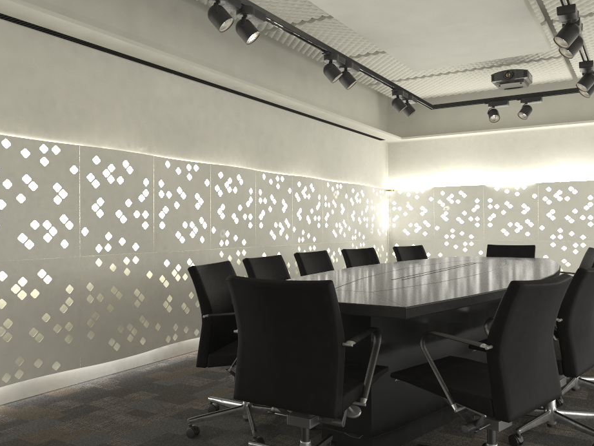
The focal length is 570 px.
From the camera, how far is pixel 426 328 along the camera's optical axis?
2.58 m

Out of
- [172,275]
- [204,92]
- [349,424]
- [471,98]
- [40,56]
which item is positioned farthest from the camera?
[471,98]

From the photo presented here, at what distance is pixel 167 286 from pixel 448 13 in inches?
98.3

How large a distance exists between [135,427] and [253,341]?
39.7 inches

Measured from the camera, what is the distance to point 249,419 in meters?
2.49

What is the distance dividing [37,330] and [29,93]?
1296mm

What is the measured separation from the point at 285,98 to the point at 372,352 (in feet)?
10.6

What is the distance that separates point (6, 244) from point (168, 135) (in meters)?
1.46

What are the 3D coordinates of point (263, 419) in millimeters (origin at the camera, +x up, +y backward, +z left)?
(-945, -2743, 161)

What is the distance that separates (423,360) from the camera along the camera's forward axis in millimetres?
2559

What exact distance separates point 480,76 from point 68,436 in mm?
5190

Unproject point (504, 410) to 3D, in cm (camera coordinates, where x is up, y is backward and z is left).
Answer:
(-59, -181, -65)

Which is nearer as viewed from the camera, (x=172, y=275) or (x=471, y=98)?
(x=172, y=275)

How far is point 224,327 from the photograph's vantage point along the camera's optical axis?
2.68 meters

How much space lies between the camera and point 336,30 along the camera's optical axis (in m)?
4.55

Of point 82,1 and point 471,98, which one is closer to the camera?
point 82,1

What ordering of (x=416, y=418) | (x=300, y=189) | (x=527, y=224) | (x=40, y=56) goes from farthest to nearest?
1. (x=527, y=224)
2. (x=300, y=189)
3. (x=40, y=56)
4. (x=416, y=418)

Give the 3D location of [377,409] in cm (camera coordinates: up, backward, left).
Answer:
(-76, -232, -33)

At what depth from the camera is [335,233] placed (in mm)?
6080

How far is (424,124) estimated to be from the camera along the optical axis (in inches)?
288

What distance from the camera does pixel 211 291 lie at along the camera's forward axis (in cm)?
260

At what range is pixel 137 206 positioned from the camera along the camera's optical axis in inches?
146
